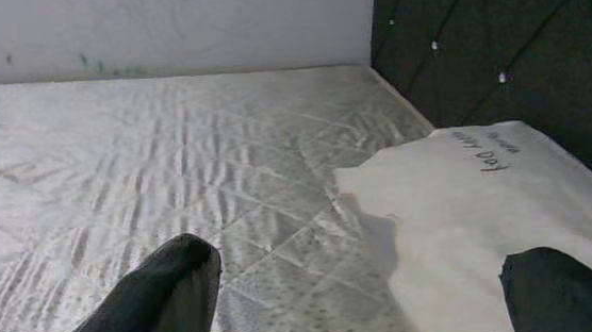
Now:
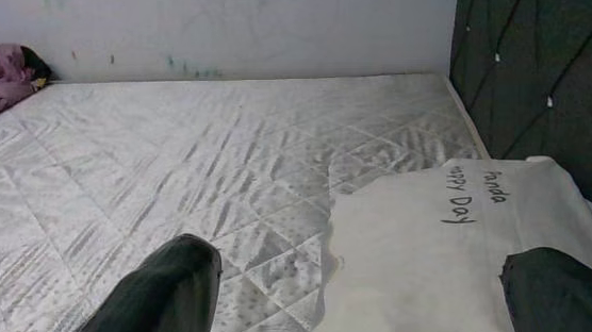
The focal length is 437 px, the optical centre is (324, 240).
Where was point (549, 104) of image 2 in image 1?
[502, 80]
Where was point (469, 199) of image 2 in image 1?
[491, 153]
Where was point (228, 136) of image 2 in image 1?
[185, 131]
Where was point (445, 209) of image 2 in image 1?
[476, 162]
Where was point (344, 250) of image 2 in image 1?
[392, 209]
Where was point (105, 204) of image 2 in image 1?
[84, 208]
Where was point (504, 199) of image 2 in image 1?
[518, 150]
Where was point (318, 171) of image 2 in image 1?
[294, 156]
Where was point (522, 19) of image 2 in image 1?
[464, 11]
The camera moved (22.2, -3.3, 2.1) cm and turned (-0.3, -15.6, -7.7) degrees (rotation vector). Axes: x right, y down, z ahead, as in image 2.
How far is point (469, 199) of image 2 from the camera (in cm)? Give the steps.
Same point in image 1: (491, 153)
Lens distortion: small
With the camera's turn undone = (491, 153) rotated by (0.3, 15.6, 7.7) degrees = (661, 172)
Disparity in x = 661 - 469 = 192 px
Pixels from centre = 661 - 324 = 337 px
Depth = (focal length * move right - pixels from centre * move ahead) / disparity = (437 * 22.2 - 337 * 2.1) / 192 = (9701.4 - 707.7) / 192 = 8993.7 / 192 = 46.8 cm
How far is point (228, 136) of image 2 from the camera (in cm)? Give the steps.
Same point in image 1: (185, 131)
Lens distortion: small
With the camera's turn undone = (185, 131) rotated by (0.3, 15.6, 7.7) degrees = (323, 124)
Disparity in x = 323 - 228 = 95 px
Pixels from centre = 323 - 324 = -1 px
Depth = (focal length * move right - pixels from centre * move ahead) / disparity = (437 * 22.2 - (-1) * 2.1) / 95 = (9701.4 - (-2.1)) / 95 = 9703.5 / 95 = 102.1 cm
